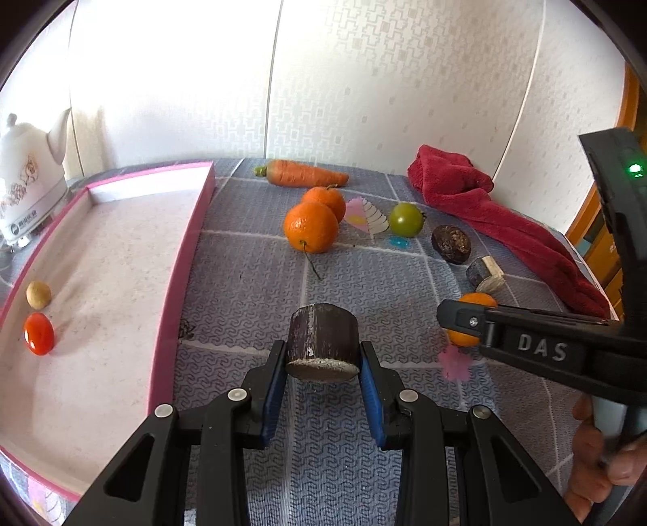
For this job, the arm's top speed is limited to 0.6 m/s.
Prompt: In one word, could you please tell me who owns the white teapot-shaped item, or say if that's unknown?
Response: Unknown

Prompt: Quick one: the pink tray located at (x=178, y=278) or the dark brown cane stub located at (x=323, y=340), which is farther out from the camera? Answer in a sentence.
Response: Of the dark brown cane stub located at (x=323, y=340) and the pink tray located at (x=178, y=278), the more distant from the viewpoint is the pink tray.

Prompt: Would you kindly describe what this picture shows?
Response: A black gripper faces a dark brown cylindrical piece on a grey-blue patterned table, with fruit, a carrot, a red cloth and a pink-rimmed tray around it.

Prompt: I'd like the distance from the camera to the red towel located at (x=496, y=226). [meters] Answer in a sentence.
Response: The estimated depth of the red towel located at (x=496, y=226) from the camera is 0.246m.

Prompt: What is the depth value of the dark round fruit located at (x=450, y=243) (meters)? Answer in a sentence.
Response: Looking through the camera, the dark round fruit located at (x=450, y=243) is about 0.205m away.

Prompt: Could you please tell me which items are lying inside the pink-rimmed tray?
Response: A small red oval item and a small tan round item

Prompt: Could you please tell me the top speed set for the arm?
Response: 0.6 m/s

